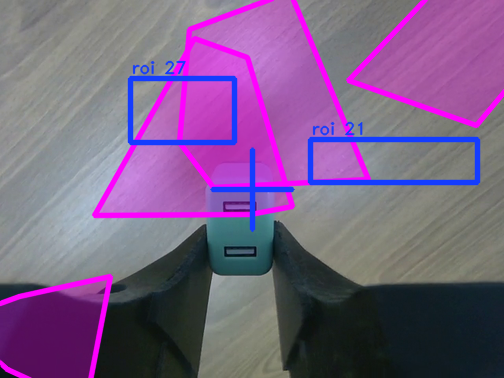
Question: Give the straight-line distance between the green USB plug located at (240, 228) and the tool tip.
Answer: ~0.028 m

